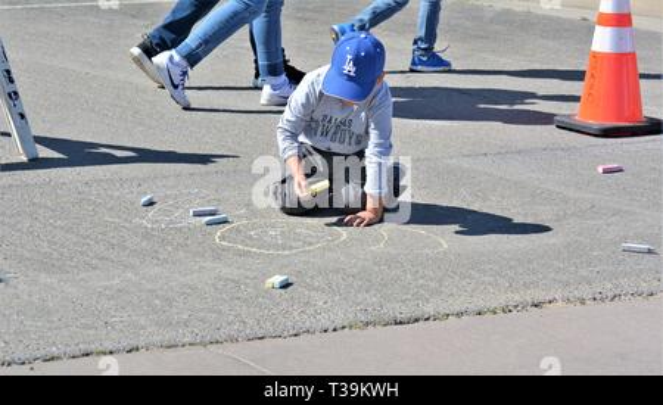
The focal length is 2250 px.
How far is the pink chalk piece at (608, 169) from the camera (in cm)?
1287.0
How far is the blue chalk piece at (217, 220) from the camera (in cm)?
1087.7
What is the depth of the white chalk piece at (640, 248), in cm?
1042.1
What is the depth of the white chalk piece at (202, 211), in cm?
1108.7
